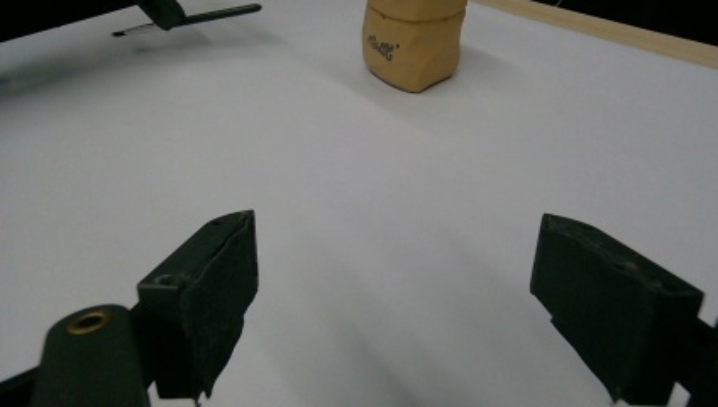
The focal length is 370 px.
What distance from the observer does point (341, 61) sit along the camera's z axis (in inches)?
13.83

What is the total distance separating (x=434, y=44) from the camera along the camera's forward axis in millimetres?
276

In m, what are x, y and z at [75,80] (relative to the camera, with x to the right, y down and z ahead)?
(-0.287, -0.124, 0.370)

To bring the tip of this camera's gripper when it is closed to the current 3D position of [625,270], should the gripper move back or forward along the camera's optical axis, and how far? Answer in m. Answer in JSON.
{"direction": "back", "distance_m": 0.043}

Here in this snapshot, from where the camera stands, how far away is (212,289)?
2.80 inches

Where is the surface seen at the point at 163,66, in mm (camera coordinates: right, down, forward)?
(-200, -140, 375)

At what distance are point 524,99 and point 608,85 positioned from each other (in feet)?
0.24

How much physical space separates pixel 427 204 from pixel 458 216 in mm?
19

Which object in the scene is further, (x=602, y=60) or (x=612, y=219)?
(x=602, y=60)

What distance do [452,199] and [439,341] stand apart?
8.9 cm

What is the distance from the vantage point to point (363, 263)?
0.652 feet

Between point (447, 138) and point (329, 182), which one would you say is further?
point (447, 138)

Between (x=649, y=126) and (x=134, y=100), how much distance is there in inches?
16.50

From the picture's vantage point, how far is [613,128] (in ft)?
0.84

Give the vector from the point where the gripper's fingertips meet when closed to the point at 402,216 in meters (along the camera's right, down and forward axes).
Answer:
(0.017, 0.001, 0.107)

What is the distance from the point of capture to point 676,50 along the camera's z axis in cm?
33.8

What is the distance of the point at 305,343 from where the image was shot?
0.17 meters

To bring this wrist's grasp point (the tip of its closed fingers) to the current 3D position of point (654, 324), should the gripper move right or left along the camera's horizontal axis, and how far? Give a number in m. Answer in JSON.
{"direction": "right", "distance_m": 0.042}

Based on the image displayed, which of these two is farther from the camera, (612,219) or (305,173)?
(305,173)

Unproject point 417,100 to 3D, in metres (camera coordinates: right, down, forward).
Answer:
(0.047, -0.083, 0.298)

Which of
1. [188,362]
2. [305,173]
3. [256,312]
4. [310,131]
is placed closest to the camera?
[188,362]

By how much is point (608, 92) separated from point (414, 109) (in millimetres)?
153

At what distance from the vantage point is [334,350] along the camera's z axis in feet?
0.55

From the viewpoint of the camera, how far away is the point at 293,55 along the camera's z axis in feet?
1.22

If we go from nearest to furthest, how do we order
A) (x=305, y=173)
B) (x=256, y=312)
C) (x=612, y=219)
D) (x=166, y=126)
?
(x=256, y=312) < (x=612, y=219) < (x=305, y=173) < (x=166, y=126)

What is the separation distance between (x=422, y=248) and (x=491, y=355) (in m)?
0.06

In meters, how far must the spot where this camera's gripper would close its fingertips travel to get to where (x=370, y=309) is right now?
0.08
